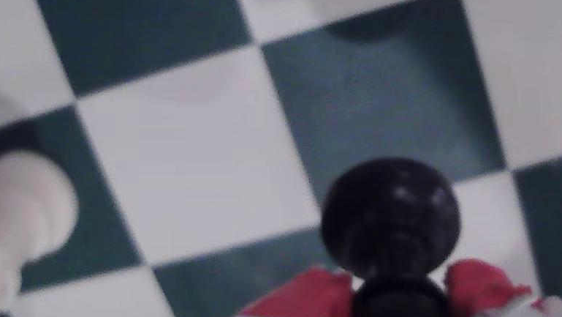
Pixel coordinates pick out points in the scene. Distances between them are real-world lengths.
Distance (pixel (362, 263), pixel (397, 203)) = 1 cm
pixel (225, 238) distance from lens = 18 cm
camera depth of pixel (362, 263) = 11 cm
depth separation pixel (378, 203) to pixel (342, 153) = 5 cm
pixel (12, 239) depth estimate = 15 cm
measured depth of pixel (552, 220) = 17 cm
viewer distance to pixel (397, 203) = 11 cm
